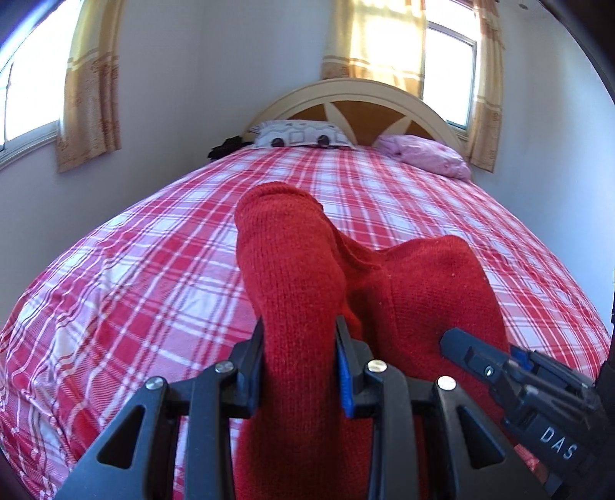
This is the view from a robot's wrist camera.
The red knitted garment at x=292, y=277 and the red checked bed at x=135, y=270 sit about 26 cm from each other.
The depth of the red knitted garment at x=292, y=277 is 12 cm.
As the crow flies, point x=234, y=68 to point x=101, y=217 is 140 cm.
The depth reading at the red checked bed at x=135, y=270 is 26 cm.
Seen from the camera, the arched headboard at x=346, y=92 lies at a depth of 128 cm.
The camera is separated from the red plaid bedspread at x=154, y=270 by 27 cm.
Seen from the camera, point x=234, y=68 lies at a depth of 128 cm.
